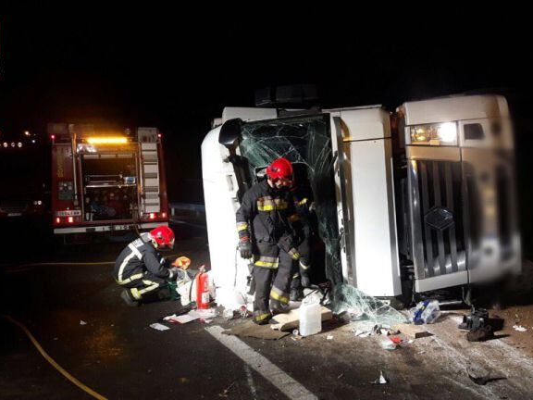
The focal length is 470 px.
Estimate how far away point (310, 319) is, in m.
4.79
